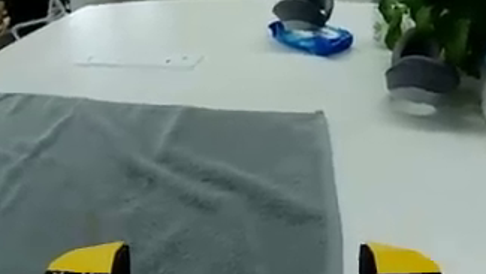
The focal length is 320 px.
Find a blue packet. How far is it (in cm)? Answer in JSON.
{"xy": [326, 41], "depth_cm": 57.4}
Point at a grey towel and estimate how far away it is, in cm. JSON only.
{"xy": [220, 199], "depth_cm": 28.7}
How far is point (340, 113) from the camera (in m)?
0.41
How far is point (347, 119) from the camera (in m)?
0.40
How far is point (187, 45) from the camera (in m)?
0.67
